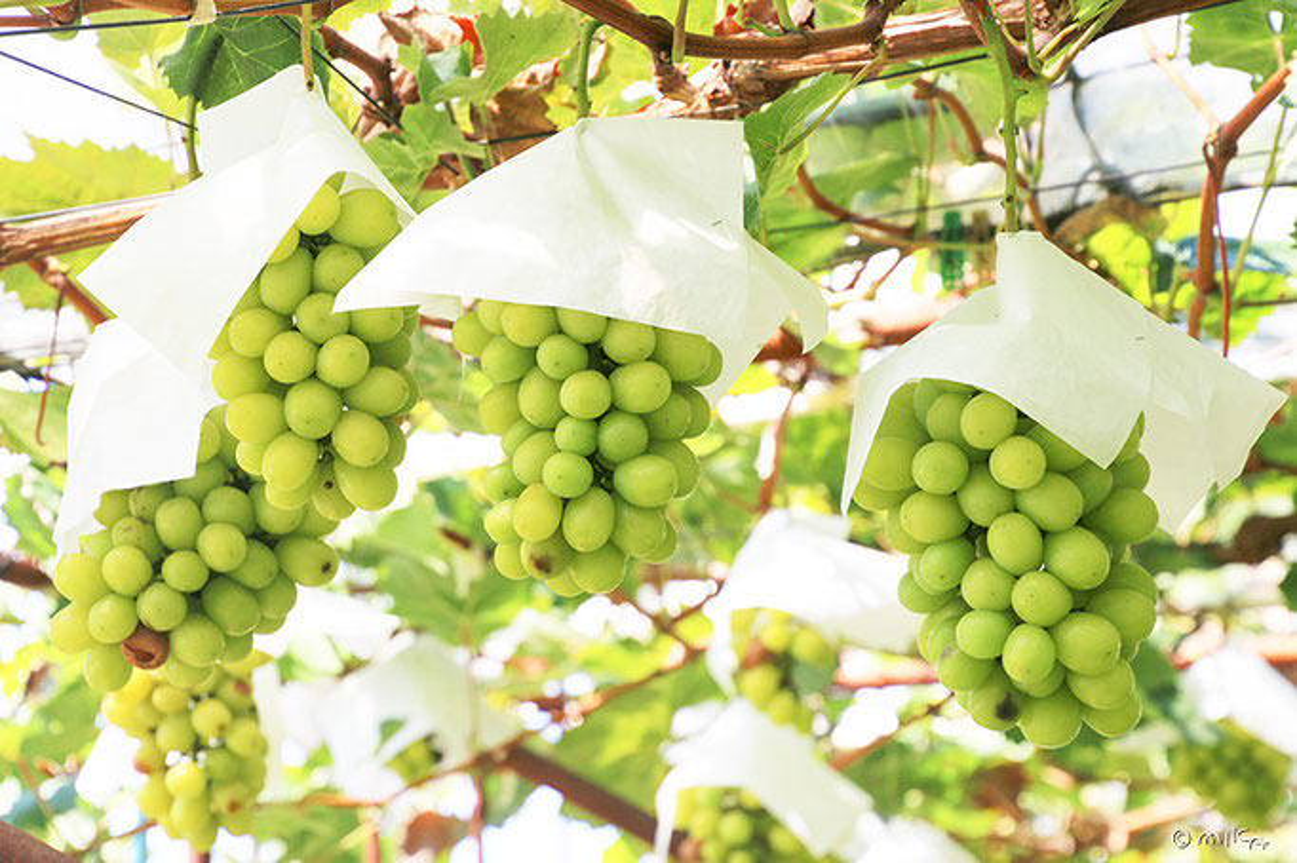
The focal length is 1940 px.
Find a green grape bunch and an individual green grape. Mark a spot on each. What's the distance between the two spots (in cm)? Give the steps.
Green grape bunch: at (1014, 559), depth: about 94.4 cm
Individual green grape: at (1124, 516), depth: about 96.8 cm
Difference in the image plane: about 6.3 cm
Depth difference = 96.8 - 94.4 = 2.4 cm
Total distance = sqrt(difference in the image plane^2 + depth difference^2) = sqrt(6.3^2 + 2.4^2) = 6.7 cm
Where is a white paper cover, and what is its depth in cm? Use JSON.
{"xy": [607, 240], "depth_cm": 93.8}
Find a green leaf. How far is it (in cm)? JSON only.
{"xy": [234, 57], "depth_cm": 119.2}
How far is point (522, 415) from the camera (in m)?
0.992
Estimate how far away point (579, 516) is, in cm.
94.8
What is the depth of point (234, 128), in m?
1.064
